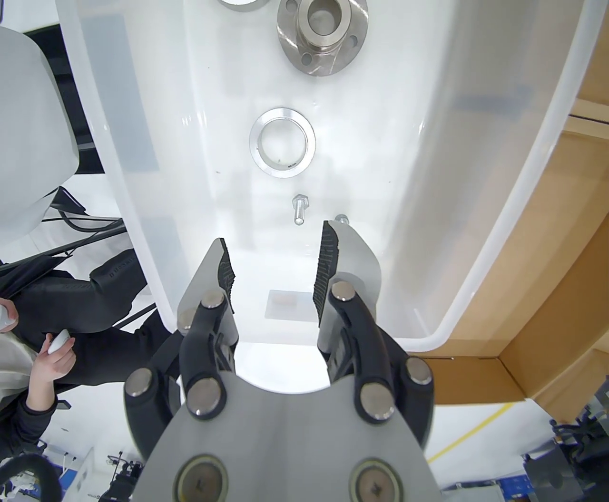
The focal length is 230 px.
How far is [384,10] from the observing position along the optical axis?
0.432ft

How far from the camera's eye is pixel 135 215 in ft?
0.380

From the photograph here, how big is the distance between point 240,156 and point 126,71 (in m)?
0.092

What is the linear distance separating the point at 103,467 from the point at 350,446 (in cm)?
631.2

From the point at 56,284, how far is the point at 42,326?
123 millimetres

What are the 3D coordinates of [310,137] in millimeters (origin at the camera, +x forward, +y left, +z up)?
(165, -14, 76)

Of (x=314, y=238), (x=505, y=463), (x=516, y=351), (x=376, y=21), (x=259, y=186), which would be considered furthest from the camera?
(x=505, y=463)

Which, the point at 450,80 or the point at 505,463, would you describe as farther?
the point at 505,463

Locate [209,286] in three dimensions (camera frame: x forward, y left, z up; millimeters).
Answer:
(95, 34, -19)

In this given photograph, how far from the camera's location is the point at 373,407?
5.4cm

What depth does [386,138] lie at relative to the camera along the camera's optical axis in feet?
0.563

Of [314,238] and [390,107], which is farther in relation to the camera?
[314,238]

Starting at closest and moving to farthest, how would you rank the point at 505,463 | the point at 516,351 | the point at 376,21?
the point at 376,21 → the point at 516,351 → the point at 505,463

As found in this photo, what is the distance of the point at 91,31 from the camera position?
0.081 m

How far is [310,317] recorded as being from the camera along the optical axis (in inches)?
6.89

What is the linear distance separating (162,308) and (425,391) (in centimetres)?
15.2

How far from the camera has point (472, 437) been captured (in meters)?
2.291

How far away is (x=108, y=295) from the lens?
0.612 metres

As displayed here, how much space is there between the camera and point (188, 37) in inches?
5.79

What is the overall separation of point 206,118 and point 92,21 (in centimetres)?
9.5

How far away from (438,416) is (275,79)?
115.79 inches

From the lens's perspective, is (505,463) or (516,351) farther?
(505,463)

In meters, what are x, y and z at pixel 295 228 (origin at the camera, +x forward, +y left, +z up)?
(0.223, -0.003, 0.013)
